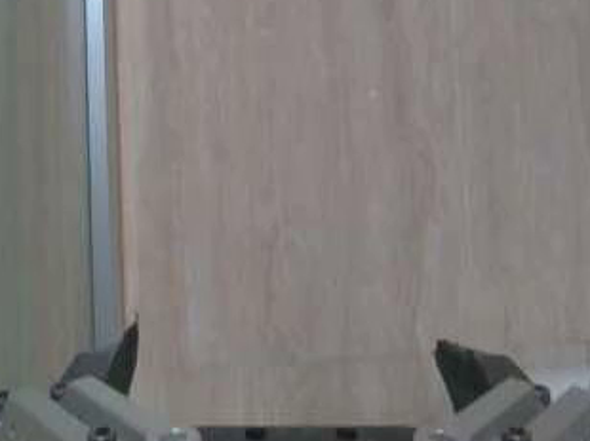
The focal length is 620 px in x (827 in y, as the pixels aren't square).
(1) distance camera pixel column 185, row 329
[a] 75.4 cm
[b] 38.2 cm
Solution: a
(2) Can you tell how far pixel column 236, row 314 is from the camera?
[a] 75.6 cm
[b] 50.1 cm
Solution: a
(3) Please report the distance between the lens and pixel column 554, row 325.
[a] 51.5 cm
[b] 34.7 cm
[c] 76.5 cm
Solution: c
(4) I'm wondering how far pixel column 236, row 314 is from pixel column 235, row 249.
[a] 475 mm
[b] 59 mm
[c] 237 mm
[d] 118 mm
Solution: b
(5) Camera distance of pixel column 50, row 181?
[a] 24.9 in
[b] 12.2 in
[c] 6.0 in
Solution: a
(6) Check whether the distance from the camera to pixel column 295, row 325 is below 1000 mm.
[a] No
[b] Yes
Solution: b
